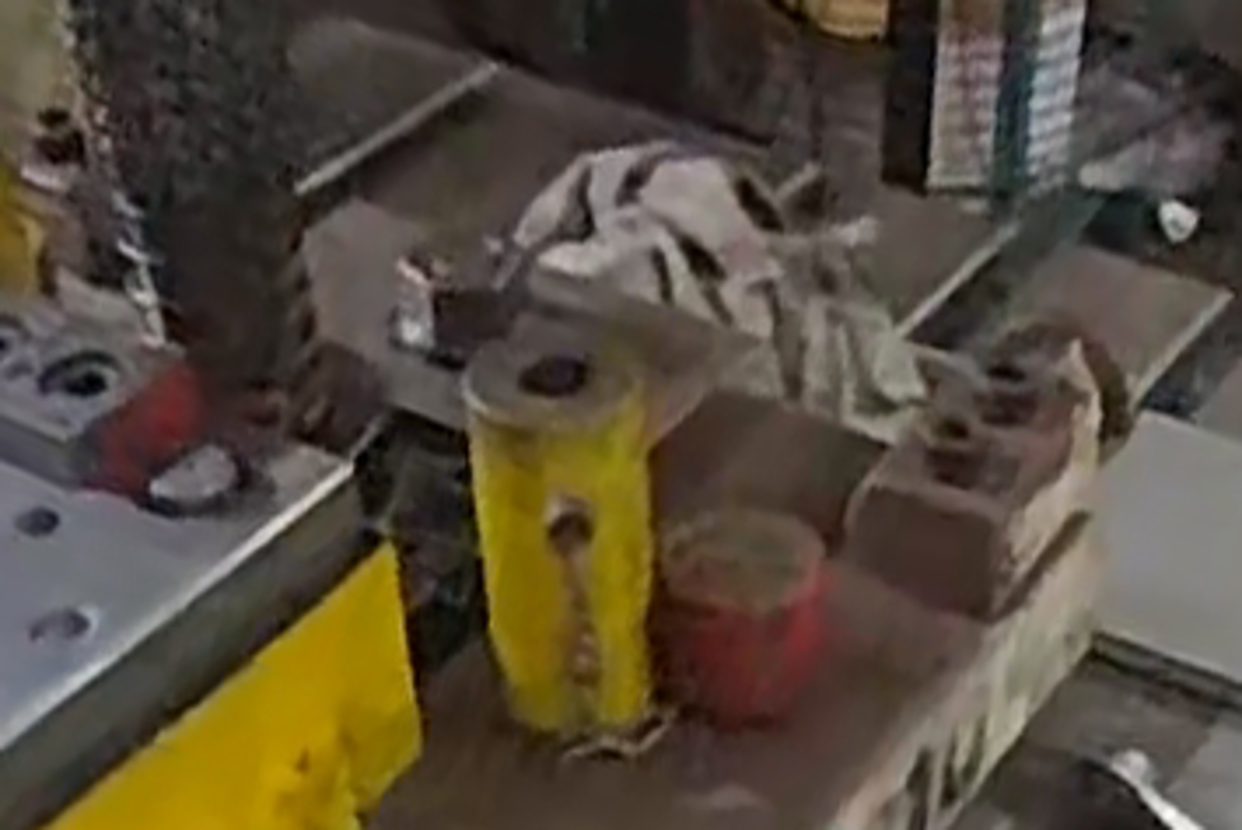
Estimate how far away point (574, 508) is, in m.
0.536
